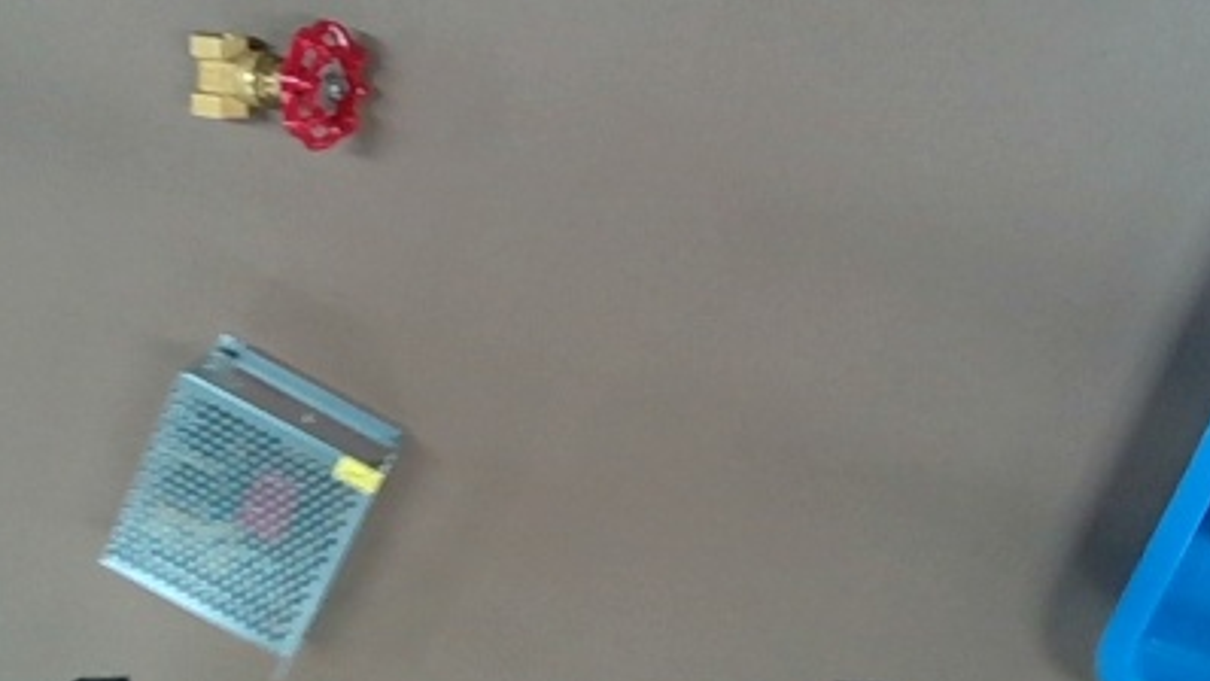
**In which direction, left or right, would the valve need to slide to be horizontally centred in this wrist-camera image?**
right

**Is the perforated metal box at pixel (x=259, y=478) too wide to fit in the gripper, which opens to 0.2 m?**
no

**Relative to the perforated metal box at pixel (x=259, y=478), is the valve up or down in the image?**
up

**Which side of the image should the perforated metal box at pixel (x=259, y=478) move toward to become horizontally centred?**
right

